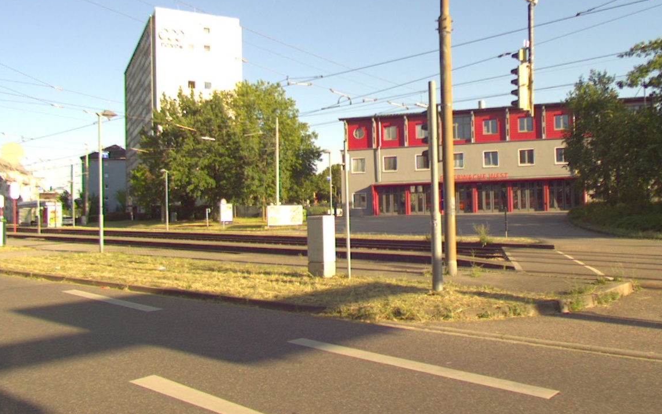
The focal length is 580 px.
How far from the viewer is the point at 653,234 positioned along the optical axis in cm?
3074

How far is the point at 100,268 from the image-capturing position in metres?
14.3

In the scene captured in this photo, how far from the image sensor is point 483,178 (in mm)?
65743

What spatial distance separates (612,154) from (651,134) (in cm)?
295

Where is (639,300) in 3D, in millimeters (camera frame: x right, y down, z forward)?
(4813, 1414, 8787)

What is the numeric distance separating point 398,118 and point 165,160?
29.4 m

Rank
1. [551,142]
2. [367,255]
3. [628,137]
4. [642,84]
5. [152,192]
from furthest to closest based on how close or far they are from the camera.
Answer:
[152,192], [551,142], [642,84], [628,137], [367,255]

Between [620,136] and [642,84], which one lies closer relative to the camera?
[620,136]

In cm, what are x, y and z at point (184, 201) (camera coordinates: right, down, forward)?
(-1877, -68, 7542)

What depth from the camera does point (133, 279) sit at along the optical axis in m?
11.6

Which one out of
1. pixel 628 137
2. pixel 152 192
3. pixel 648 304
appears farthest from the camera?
pixel 152 192

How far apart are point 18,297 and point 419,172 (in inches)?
2404

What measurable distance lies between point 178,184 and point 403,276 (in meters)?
56.6

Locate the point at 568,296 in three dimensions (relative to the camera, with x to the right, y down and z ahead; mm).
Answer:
(3535, 1283, 8428)

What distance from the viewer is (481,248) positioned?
73.4ft

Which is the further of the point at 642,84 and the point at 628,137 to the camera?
the point at 642,84

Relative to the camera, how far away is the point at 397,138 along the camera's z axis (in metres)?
70.0

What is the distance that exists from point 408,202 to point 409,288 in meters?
60.3

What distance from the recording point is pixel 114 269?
1397cm

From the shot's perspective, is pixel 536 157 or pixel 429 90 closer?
pixel 429 90

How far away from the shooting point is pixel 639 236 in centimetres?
3096

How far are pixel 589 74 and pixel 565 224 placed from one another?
13.0 m

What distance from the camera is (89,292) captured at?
10.7 m
